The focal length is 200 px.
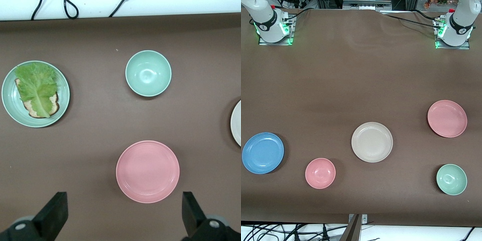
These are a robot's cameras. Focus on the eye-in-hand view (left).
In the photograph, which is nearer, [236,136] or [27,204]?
[236,136]

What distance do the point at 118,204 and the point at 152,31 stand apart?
565mm

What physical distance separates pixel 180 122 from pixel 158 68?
0.185m

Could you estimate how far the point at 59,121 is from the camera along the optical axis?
0.626 m

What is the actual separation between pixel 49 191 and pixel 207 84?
609 mm

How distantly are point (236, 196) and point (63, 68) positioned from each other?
69.5 cm

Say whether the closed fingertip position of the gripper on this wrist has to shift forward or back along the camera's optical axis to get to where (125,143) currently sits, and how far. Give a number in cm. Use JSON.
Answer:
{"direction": "forward", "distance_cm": 45.6}

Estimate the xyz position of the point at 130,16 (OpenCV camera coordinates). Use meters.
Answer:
(0.031, -0.329, 0.613)

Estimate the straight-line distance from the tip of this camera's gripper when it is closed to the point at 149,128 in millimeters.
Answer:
463

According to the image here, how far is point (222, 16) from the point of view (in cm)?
60.1

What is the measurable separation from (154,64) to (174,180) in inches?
14.60

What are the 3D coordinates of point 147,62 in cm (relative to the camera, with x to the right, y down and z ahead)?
(8.4, -18.1, 60.3)

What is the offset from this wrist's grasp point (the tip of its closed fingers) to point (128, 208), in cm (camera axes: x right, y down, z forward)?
(2.3, 22.0, 45.8)

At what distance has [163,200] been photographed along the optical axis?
617mm

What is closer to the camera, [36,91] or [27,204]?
[36,91]

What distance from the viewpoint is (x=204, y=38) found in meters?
0.605

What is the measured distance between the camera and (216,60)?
604 mm

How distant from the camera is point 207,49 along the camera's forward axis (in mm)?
604

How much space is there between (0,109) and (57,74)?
0.684 ft

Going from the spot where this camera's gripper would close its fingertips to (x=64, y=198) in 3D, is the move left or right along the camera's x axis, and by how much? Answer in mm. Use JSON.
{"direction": "left", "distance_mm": 46}

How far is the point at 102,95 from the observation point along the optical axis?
2.035ft

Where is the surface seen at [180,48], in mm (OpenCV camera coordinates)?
(192, -231, 608)

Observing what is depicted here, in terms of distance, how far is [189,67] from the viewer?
0.608m

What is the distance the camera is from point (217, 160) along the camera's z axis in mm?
607
